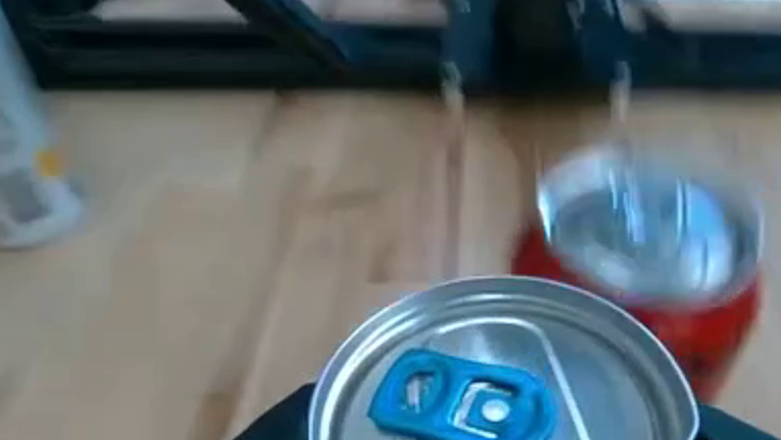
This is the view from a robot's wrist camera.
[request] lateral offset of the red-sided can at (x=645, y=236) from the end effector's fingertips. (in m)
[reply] In the left-right direction, the red-sided can at (x=645, y=236) is displaced from the claw by 0.039 m to the right.
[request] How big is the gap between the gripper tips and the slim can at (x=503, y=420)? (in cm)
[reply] The distance separating the slim can at (x=503, y=420) from the fingertips is 1.8 cm.
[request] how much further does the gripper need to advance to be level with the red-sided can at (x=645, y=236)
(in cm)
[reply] Ignoring sideways offset, the red-sided can at (x=645, y=236) is ahead of the fingertips along the gripper's pointing direction by 6.0 cm.
